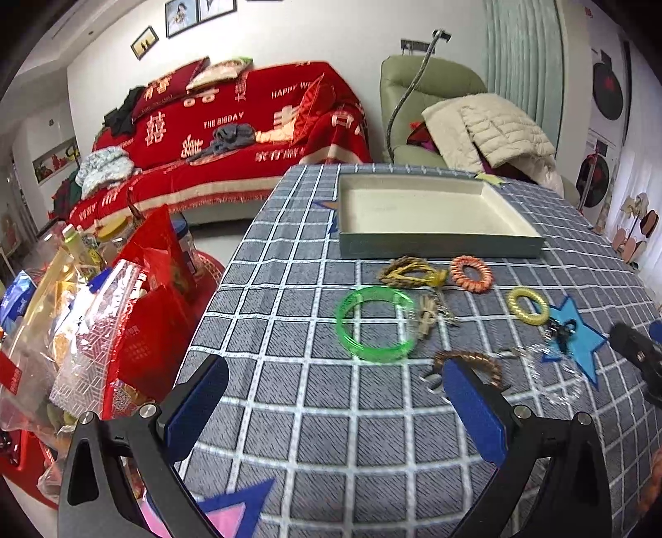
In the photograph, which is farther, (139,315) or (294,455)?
(139,315)

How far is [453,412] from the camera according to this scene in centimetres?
15.6

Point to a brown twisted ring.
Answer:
(476, 364)

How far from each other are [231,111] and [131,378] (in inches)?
67.01

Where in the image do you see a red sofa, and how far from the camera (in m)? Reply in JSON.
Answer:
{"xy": [232, 137], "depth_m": 1.184}

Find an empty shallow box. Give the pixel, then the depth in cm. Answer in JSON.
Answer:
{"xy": [430, 211], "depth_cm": 36.9}

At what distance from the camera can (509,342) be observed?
0.635 ft

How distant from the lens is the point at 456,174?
513 mm

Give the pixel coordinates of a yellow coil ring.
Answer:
(528, 305)

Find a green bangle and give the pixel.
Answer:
(375,323)

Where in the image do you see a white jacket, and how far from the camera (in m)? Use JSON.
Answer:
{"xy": [476, 120], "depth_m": 0.652}

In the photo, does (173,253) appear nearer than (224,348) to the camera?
No

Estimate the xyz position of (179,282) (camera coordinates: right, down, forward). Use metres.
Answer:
(-0.337, -0.001, 0.486)

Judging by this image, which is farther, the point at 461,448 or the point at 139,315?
the point at 139,315

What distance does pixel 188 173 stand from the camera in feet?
3.572

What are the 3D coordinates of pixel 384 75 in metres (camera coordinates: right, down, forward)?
(0.275, -1.130, 1.028)

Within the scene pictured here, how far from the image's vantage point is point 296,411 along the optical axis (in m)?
0.167

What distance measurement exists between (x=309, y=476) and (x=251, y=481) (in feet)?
0.130

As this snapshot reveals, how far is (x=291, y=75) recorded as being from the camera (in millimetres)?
1225

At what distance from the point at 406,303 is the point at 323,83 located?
1188 millimetres

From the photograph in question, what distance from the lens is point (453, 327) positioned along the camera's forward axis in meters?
0.213

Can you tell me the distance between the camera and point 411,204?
0.387m

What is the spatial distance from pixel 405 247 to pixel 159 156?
2036 millimetres
